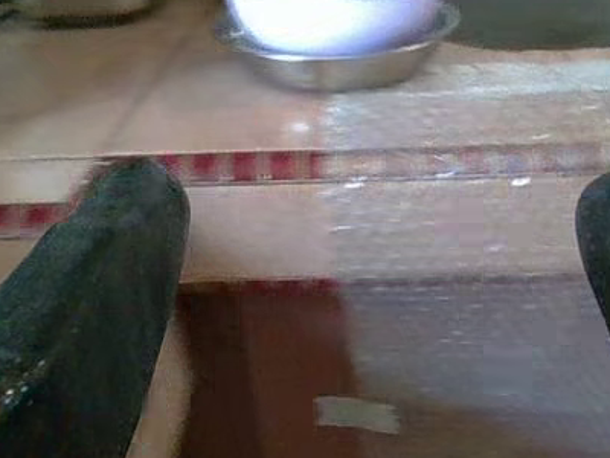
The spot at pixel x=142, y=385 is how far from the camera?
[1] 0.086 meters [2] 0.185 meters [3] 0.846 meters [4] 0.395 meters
1
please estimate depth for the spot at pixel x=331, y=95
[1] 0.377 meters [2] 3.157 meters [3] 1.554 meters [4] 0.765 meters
1
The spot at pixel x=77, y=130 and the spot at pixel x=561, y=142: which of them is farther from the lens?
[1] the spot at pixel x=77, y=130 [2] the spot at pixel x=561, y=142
1
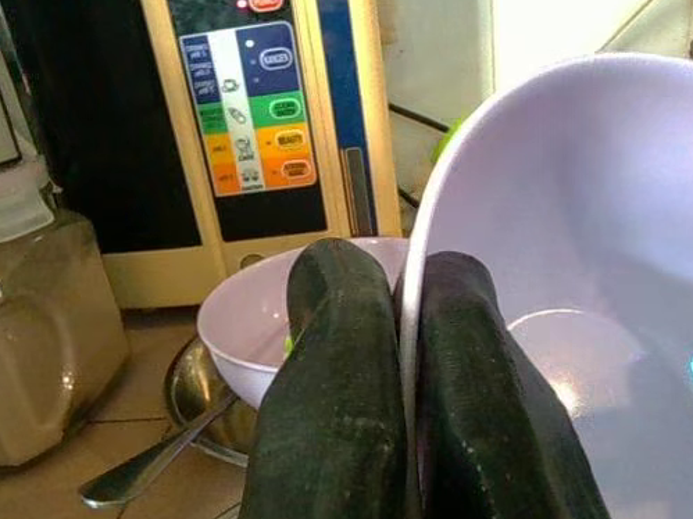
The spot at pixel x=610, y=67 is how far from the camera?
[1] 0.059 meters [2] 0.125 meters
2
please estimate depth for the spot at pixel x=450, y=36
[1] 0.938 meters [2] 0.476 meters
2
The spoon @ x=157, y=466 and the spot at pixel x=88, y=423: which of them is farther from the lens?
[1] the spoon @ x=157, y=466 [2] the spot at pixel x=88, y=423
2
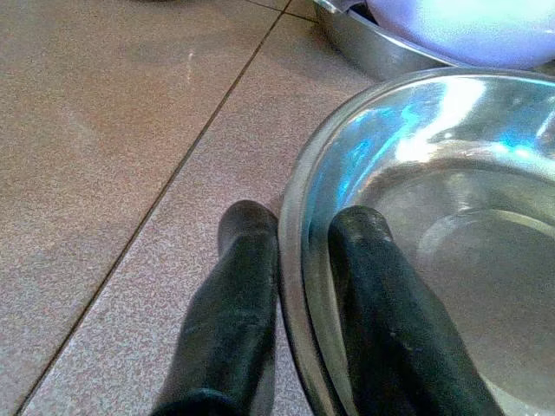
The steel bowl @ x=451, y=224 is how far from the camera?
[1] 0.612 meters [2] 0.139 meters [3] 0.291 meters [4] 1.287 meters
2
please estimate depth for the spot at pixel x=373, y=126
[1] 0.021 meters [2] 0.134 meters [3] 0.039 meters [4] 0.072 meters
2
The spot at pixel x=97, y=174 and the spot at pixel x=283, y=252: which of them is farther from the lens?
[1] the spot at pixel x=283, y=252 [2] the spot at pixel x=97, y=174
2
